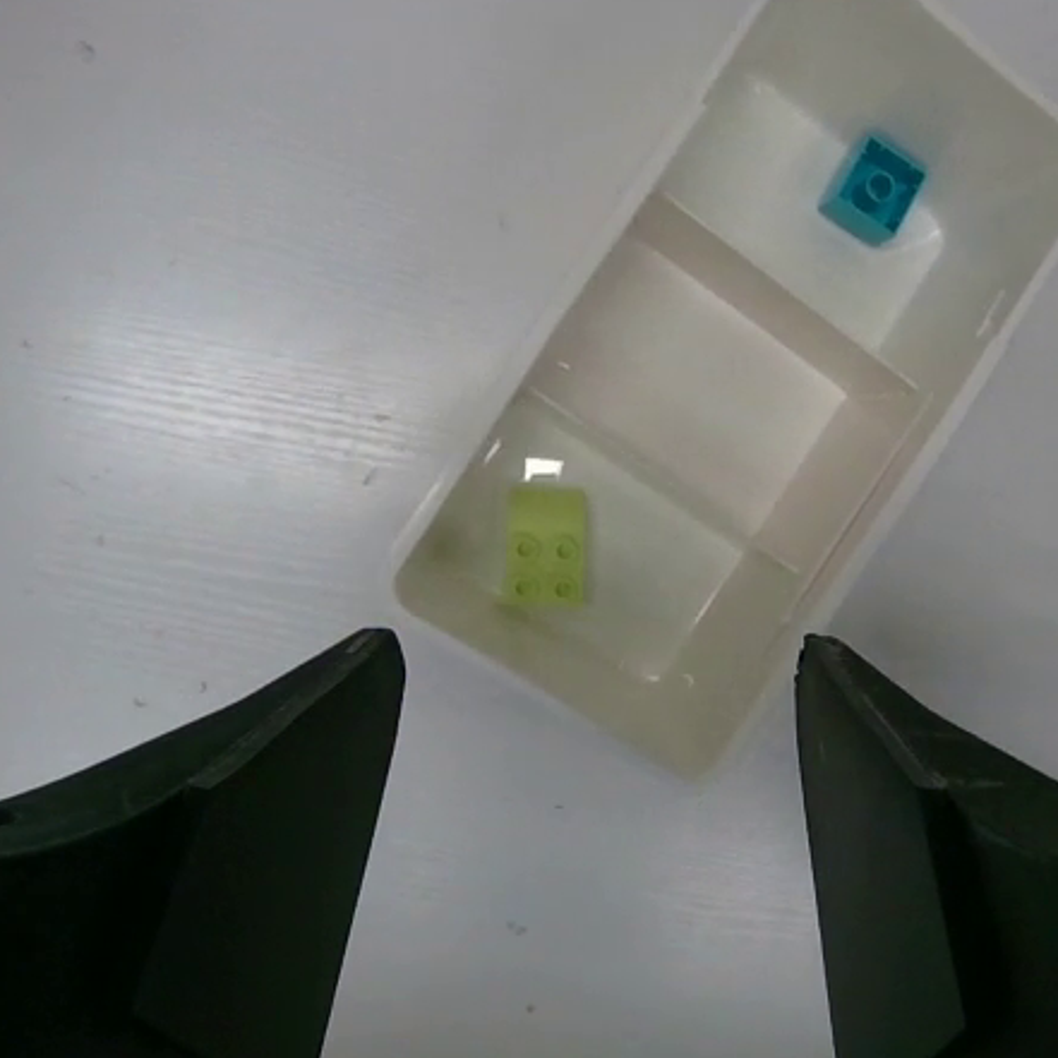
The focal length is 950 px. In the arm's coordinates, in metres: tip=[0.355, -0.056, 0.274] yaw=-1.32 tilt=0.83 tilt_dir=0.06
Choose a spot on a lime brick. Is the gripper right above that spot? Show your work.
Lime brick: pixel (552, 548)
Spot straight below the gripper: (491, 548)
Gap right in the picture ≈ 0.024 m
Gap up in the picture ≈ 0.001 m
Picture right, in the arm's axes = (cos(yaw), sin(yaw)) = (cos(-1.32), sin(-1.32)) = (0.248, -0.969)
Picture up, in the arm's axes = (-sin(yaw), cos(yaw)) = (0.969, 0.248)
Move = gap right × picture right + gap up × picture up = 0.024 × (0.248, -0.969) + 0.001 × (0.969, 0.248) = (0.007, -0.023) m
Target = tip + move = (0.355, -0.056) + (0.007, -0.023) = (0.362, -0.079) m
Distance to move = √(0.007² + (-0.023)²) = 0.024 m
Lined up (within 0.02 m)? 0.024 ≥ 0.02, so no
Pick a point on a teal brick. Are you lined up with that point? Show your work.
Teal brick: pixel (879, 185)
Spot straight below the gripper: (491, 548)
Gap right in the picture ≈ 0.165 m
Gap up in the picture ≈ 0.156 m
Picture right, in the arm's axes = (cos(yaw), sin(yaw)) = (cos(-1.32), sin(-1.32)) = (0.248, -0.969)
Picture up, in the arm's axes = (-sin(yaw), cos(yaw)) = (0.969, 0.248)
Move = gap right × picture right + gap up × picture up = 0.165 × (0.248, -0.969) + 0.156 × (0.969, 0.248) = (0.192, -0.121) m
Target = tip + move = (0.355, -0.056) + (0.192, -0.121) = (0.547, -0.177) m
Distance to move = √(0.192² + (-0.121)²) = 0.227 m
Lined up (within 0.02 m)? 0.227 ≥ 0.02, so no
